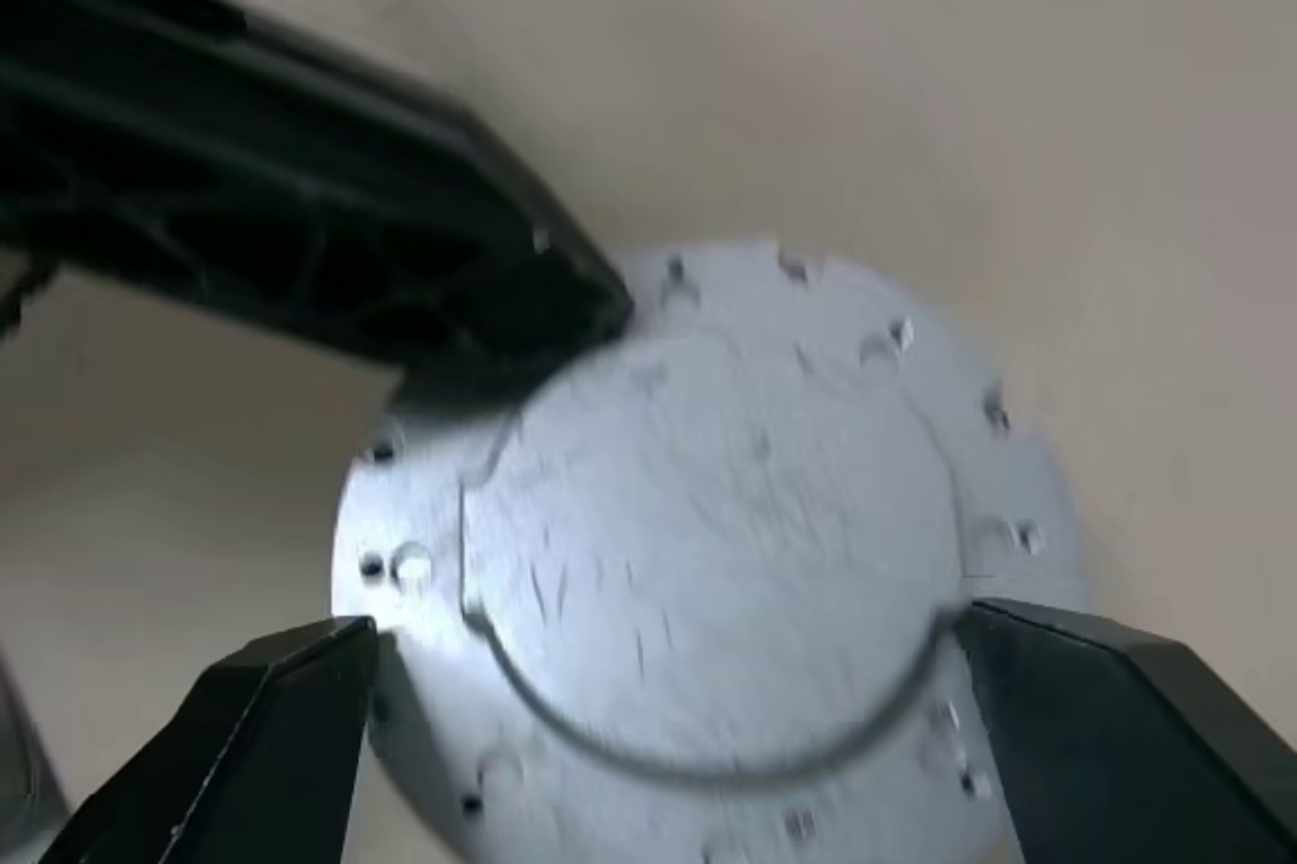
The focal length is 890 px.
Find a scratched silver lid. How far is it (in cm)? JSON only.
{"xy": [662, 585], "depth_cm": 9.9}
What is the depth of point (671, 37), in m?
0.158
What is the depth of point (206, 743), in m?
0.066
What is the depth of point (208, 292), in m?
0.091
